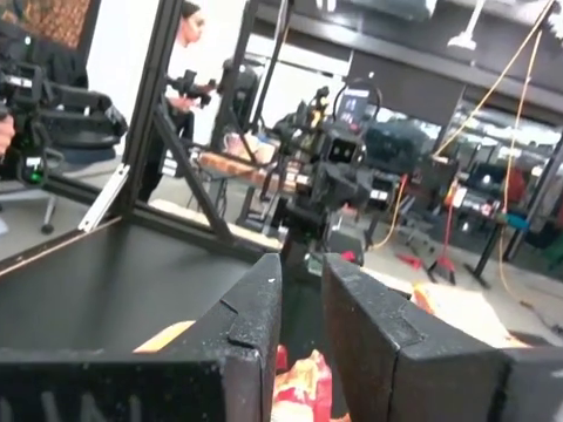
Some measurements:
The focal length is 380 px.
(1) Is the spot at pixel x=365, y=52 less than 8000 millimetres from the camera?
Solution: Yep
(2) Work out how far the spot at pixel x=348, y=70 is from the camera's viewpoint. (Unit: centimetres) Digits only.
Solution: 426.6
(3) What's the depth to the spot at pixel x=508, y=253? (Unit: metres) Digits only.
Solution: 4.618
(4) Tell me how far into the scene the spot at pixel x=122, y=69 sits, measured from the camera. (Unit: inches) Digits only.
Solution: 118.6
